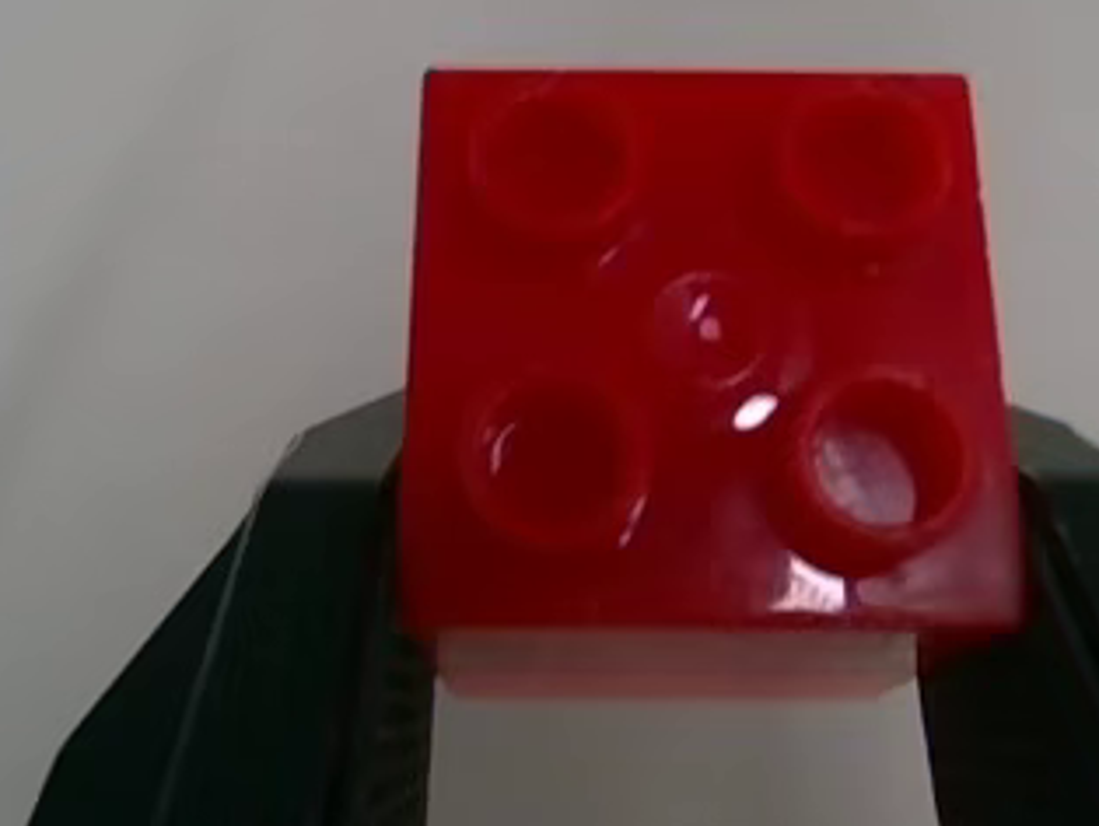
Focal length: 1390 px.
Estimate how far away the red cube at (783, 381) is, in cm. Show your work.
Physical span ≈ 3.1 cm
Edges: (411, 381), (999, 381)
Span in the image = 999 - 411 = 588 px
Depth = focal length * physical span / span in the image = 1390 * 3.1 / 588 = 7.3 cm
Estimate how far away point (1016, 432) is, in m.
0.081
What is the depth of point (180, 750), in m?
0.061
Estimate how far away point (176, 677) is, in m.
0.064
